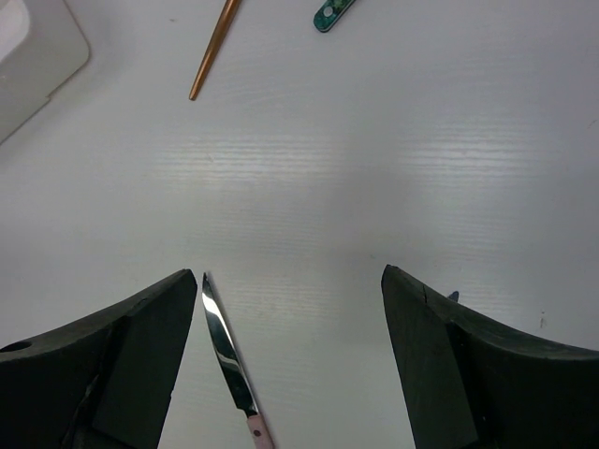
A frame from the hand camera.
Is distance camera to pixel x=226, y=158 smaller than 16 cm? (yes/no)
no

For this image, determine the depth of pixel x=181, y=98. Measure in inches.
I'd estimate 10.9 in.

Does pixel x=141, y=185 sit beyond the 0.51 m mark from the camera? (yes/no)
no

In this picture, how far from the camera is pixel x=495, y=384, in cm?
Its depth is about 6.3 cm.

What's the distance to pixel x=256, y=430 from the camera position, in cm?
Depth: 29.4 cm.

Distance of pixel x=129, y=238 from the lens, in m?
About 0.303 m.

